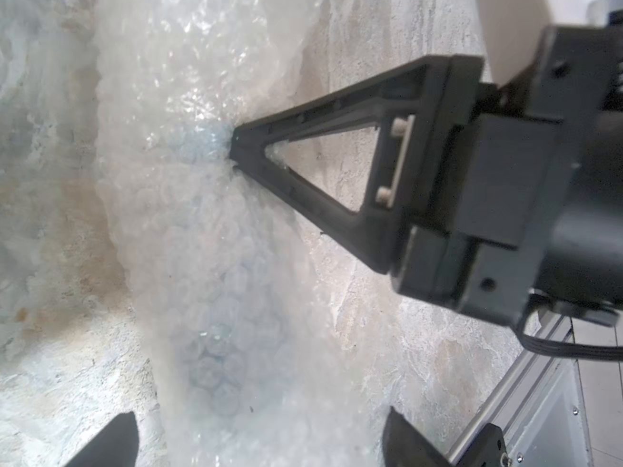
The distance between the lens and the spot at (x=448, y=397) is 11.8 inches.
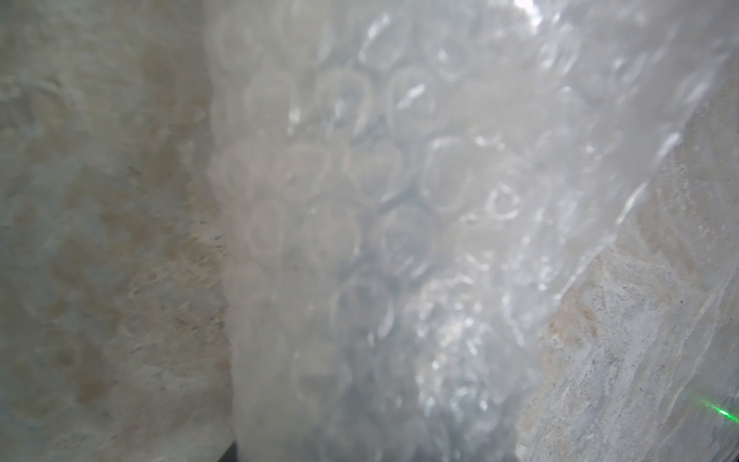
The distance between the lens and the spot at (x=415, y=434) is 3.2 inches.
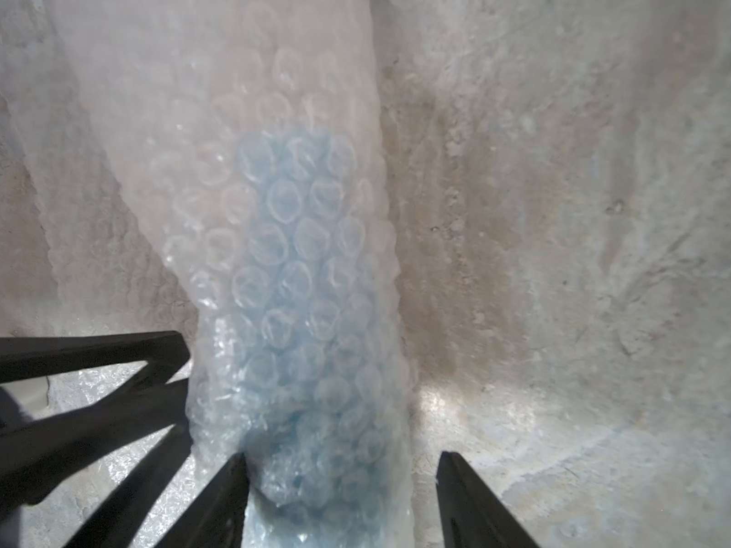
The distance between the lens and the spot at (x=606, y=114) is 4.2 inches.
